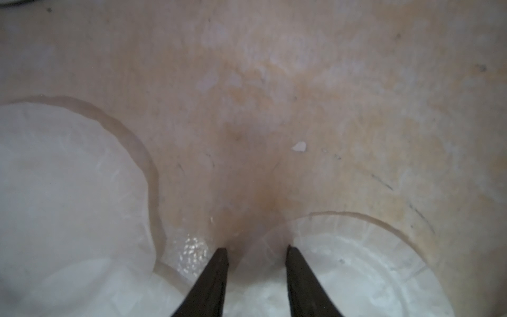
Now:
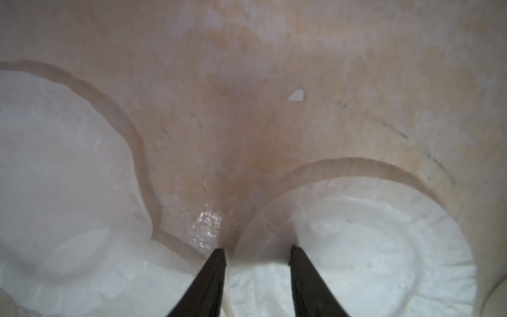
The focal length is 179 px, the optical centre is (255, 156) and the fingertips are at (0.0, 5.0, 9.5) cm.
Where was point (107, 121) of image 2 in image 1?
[129, 155]
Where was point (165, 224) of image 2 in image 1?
[166, 256]
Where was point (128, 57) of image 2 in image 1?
[157, 102]
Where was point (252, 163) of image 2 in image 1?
[257, 202]
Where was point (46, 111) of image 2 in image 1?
[72, 141]
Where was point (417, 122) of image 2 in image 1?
[400, 177]
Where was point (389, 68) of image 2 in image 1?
[376, 131]
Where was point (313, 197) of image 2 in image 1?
[312, 230]
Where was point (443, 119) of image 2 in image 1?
[421, 175]
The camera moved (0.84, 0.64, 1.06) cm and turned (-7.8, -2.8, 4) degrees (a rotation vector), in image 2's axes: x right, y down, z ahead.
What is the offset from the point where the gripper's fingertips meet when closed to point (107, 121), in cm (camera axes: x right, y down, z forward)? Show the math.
Match in image 1: (129, 155)
Lens distortion: small
Without the rotation = (129, 155) rotated by (7.8, 2.8, -4) degrees = (140, 139)
Disparity in x = 140 - 107 = 33 px
Pixels from centre = 140 - 255 = -115 px
Depth = (focal length * move right - pixels from centre * move ahead) / disparity = (179 * 0.84 - (-115) * 1.06) / 33 = (150.36 - (-121.9)) / 33 = 272.26 / 33 = 8.3 cm
Right of the camera = (x - centre x) * depth / focal length = (107 - 255) * 8.3 / 179 = -6.9 cm
Down from the camera = (y - centre y) * depth / focal length = (121 - 156) * 8.3 / 179 = -1.6 cm
Offset = (right, down, depth) - fingertips = (-6.9, -1.6, 8.3) - (0.0, 5.0, 9.5) = (-6.9, -6.6, -1.2) cm
Between the fingers? no
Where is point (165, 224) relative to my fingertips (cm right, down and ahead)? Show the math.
Match in image 1: (166, 256)
Lens distortion: small
Without the rotation = (166, 256) rotated by (7.8, 2.8, -4) degrees = (188, 229)
Disparity in x = 188 - 165 = 23 px
Pixels from centre = 188 - 255 = -67 px
Depth = (focal length * move right - pixels from centre * move ahead) / disparity = (179 * 0.84 - (-67) * 1.06) / 23 = (150.36 - (-71.02)) / 23 = 221.38 / 23 = 9.6 cm
Right of the camera: about -4.9 cm
Down from the camera: about 3.4 cm
Offset = (right, down, depth) - fingertips = (-4.9, 3.4, 9.6) - (0.0, 5.0, 9.5) = (-4.9, -1.6, 0.1) cm
Between the fingers? maybe
